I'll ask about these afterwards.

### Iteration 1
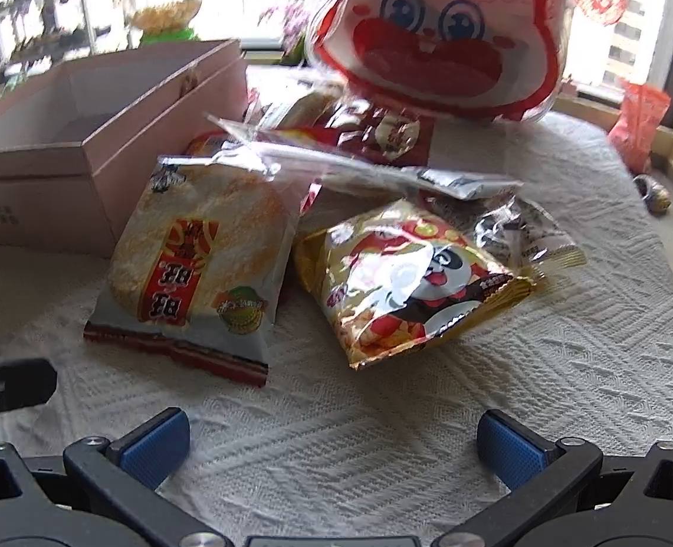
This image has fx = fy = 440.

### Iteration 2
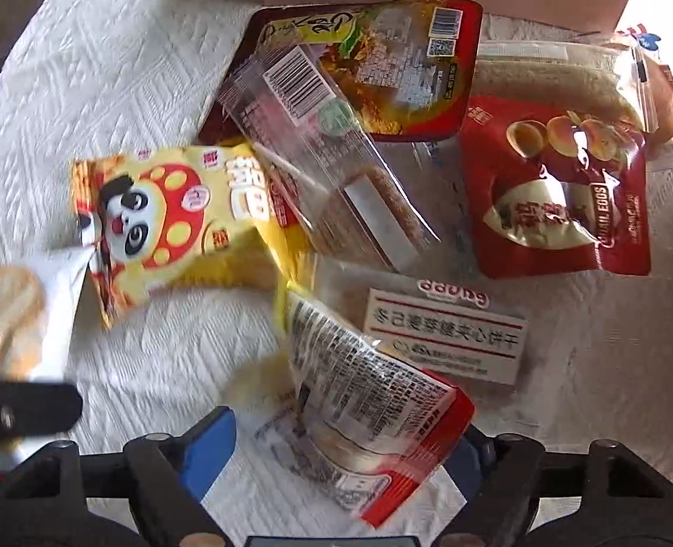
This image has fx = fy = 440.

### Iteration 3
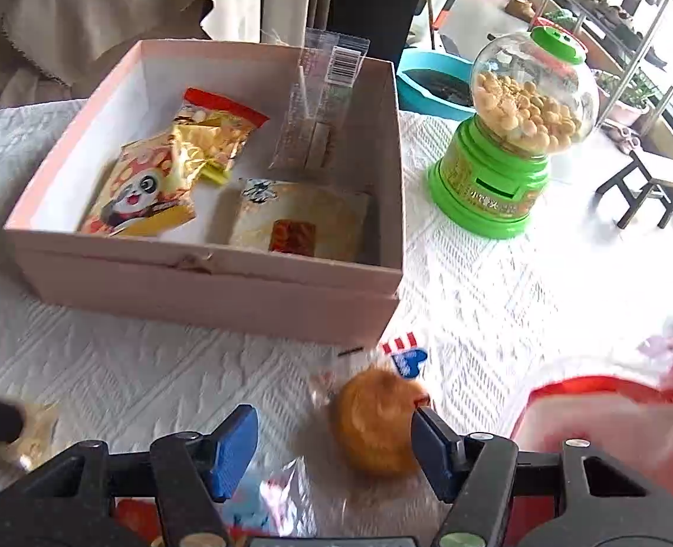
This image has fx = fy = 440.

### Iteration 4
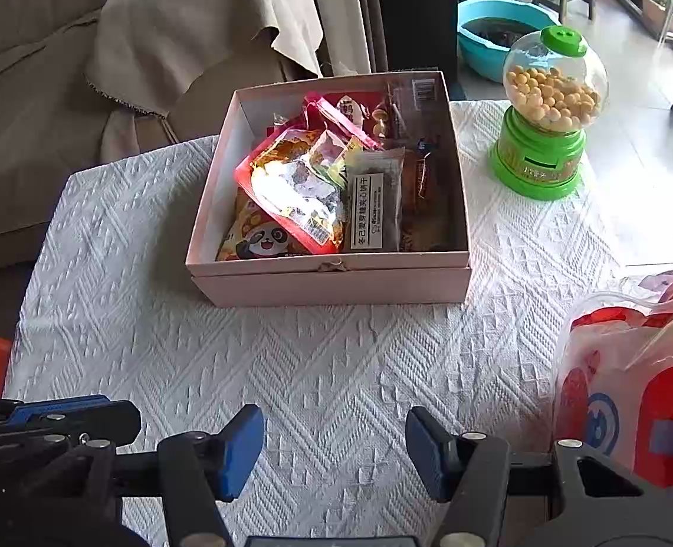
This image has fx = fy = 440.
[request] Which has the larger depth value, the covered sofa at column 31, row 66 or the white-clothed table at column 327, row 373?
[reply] The covered sofa
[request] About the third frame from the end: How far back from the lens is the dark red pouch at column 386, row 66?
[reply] About 17.3cm
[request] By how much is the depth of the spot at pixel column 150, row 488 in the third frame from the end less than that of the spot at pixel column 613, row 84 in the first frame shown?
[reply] 160.5cm
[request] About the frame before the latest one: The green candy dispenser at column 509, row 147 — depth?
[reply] About 26.2cm
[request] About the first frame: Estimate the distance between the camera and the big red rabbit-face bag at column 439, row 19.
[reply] About 26.8cm
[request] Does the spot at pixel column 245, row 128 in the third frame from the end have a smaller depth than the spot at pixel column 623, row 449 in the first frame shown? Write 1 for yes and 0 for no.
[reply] 0
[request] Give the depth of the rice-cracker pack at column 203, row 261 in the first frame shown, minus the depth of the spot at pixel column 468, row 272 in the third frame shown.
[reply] -11.6cm
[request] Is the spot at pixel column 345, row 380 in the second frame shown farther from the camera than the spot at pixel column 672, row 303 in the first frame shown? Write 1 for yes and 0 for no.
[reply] 0
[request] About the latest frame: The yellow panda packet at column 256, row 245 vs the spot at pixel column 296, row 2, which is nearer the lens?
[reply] The yellow panda packet at column 256, row 245
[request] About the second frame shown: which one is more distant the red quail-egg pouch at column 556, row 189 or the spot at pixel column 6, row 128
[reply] The spot at pixel column 6, row 128
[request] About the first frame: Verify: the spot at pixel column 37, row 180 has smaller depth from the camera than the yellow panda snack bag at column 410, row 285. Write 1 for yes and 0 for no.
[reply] 0
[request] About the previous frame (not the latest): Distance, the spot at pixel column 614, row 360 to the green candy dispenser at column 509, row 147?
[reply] About 15.6cm
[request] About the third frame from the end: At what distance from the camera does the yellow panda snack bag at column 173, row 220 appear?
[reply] About 16.2cm
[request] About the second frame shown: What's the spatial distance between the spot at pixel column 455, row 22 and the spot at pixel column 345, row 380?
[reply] About 16.3cm
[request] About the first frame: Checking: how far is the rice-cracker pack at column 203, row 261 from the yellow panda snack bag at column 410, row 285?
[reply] About 7.8cm
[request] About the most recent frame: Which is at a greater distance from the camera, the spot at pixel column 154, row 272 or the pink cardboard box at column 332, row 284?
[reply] The spot at pixel column 154, row 272
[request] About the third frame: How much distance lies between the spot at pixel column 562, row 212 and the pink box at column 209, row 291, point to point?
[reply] About 131.0cm
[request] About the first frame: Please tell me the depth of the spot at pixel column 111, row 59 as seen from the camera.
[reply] About 29.9cm
